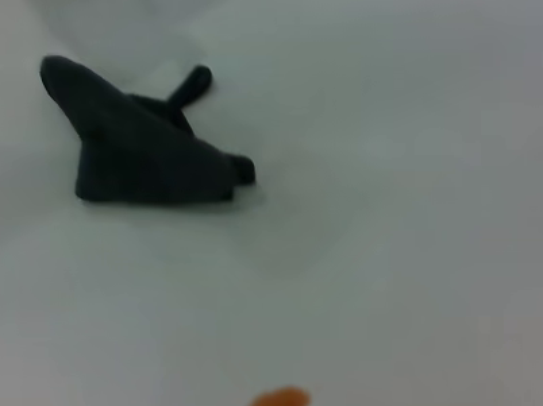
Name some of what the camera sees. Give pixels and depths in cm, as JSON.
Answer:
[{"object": "rag", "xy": [141, 135], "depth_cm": 44.9}]

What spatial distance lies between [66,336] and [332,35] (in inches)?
11.47

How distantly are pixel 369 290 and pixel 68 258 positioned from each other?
0.157 m

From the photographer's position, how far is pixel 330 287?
1.353 feet

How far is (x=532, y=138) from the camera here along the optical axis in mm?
493

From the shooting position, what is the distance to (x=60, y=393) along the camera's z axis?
0.369 meters

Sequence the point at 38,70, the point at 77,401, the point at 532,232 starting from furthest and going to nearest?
the point at 38,70
the point at 532,232
the point at 77,401

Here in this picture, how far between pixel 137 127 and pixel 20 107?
10.9cm

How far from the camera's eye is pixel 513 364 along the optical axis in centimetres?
38.2

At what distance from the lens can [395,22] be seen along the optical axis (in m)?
0.582

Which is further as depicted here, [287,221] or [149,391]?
[287,221]

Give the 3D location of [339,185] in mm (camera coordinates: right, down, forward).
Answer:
(38, -10, 465)

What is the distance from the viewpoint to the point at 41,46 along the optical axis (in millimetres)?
563

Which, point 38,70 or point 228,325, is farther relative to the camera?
point 38,70

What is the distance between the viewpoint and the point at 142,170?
0.447 m

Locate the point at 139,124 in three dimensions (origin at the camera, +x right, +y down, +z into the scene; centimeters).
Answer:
(-7.3, -4.4, 45.0)

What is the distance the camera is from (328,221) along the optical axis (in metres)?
0.445
